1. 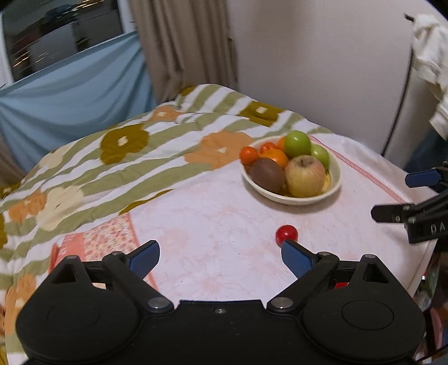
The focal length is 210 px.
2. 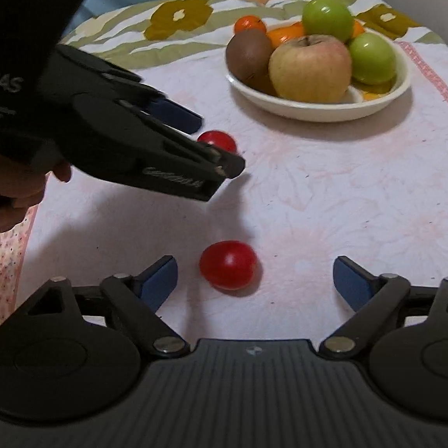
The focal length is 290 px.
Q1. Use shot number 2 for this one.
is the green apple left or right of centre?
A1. right

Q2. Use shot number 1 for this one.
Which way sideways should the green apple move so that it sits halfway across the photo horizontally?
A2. left

